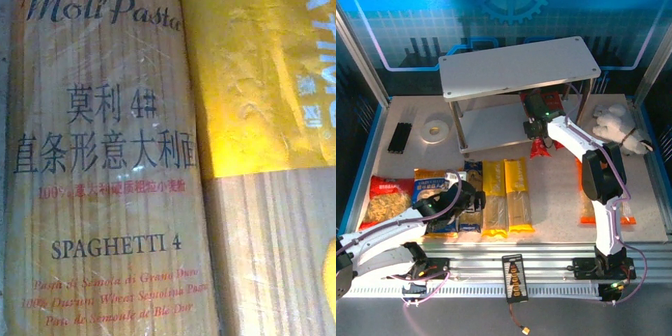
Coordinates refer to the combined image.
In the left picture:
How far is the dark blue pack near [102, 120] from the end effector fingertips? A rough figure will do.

62 millimetres

